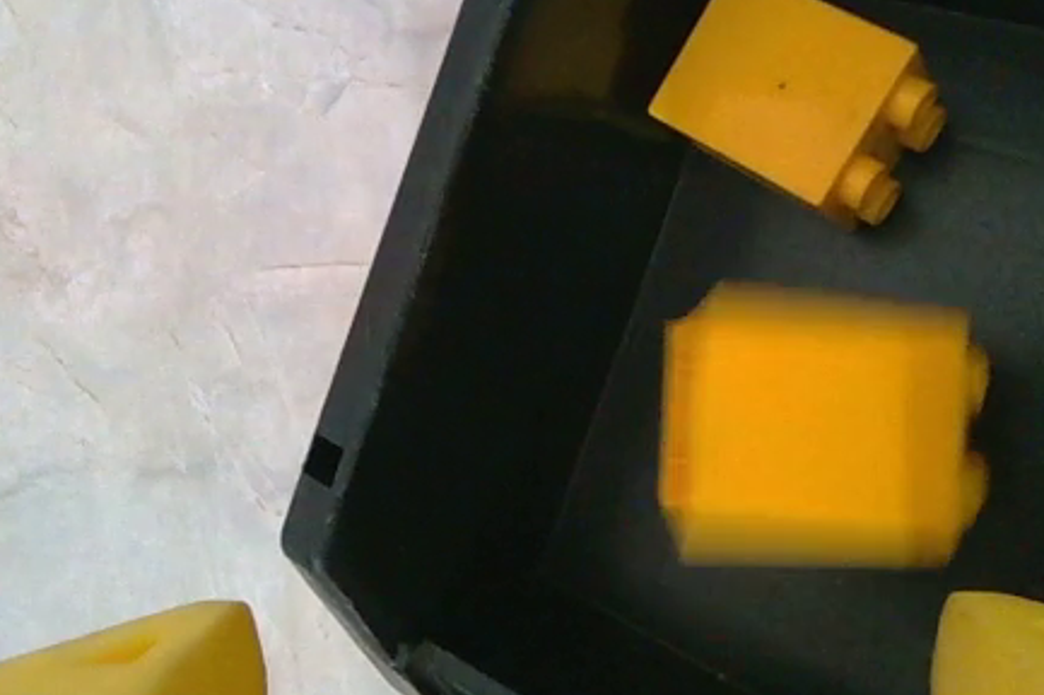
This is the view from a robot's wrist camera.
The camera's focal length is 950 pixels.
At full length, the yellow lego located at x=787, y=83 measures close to 4.7cm.
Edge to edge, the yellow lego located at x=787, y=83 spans 3.1cm.
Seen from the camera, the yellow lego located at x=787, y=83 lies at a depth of 16.8cm.
